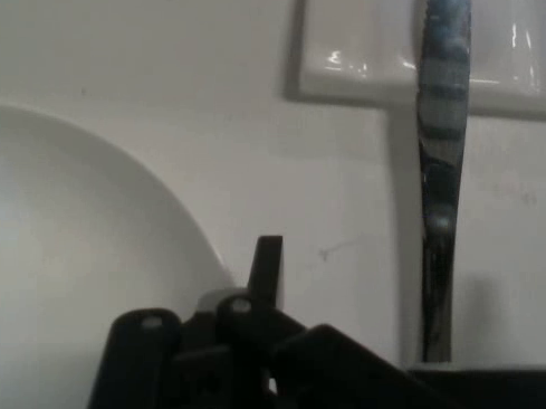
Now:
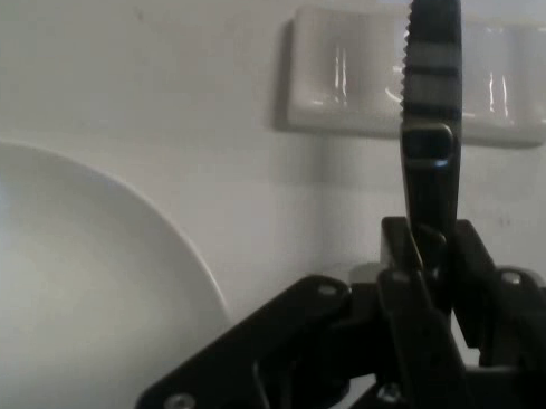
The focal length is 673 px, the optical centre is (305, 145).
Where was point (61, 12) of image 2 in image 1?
out of view
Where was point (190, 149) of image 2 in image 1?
[199, 119]
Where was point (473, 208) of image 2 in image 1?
[496, 182]
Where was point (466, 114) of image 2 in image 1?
[488, 82]
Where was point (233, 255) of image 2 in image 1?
[243, 229]
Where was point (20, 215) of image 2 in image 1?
[23, 184]
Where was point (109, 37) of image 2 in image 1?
[117, 4]
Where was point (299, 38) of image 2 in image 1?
[313, 3]
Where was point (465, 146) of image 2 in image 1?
[486, 119]
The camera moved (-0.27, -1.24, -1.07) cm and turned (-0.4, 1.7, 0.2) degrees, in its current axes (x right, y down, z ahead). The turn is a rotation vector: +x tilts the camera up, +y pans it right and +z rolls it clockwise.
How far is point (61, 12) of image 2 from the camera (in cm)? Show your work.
In image 1: out of view, so can't triangulate
Depth by eye ≈ 25.9 cm
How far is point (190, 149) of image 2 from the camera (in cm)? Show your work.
In image 1: (199, 119)
Lens distortion: small
Corrected for the turn = (199, 119) rotated by (0.4, -1.7, -0.2) degrees = (178, 115)
Shift in y = 115 - 149 = -34 px
Pixels from centre = 115 - 145 = -30 px
Depth = (focal length × move down - pixels from centre × move ahead) / shift = (673 × (-1.24) - (-30) × (-1.07)) / (-34) = (-834.52 - 32.1) / (-34) = -866.62 / (-34) = 25.5 cm
